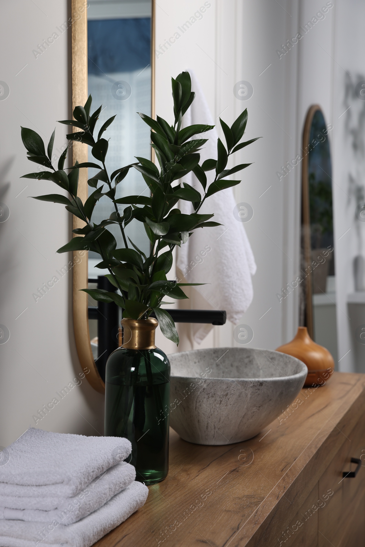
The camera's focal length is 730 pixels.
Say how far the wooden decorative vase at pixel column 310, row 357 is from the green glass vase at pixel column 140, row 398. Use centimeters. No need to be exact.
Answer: 68
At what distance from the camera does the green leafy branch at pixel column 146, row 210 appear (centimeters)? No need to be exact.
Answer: 122
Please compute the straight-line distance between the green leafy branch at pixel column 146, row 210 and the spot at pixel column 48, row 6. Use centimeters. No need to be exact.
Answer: 40
